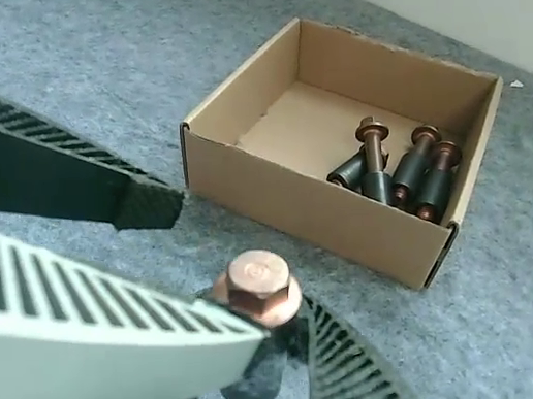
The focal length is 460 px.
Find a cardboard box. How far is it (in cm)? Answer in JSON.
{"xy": [262, 141], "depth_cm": 32.3}
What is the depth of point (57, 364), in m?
0.058
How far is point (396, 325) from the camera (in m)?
0.233
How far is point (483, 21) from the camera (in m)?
0.427
